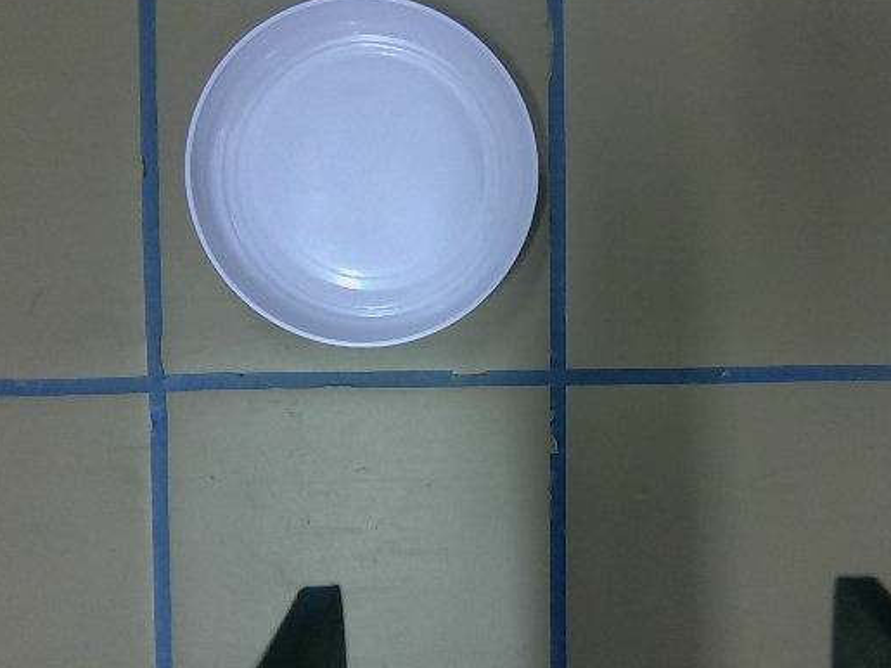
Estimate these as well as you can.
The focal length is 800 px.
To center on the plate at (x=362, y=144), the arm must translate left.
The distance between the camera and the plate comes out to 47.7 centimeters.
To line the gripper up with the plate in its own frame, it must move 12.0 centimeters up.
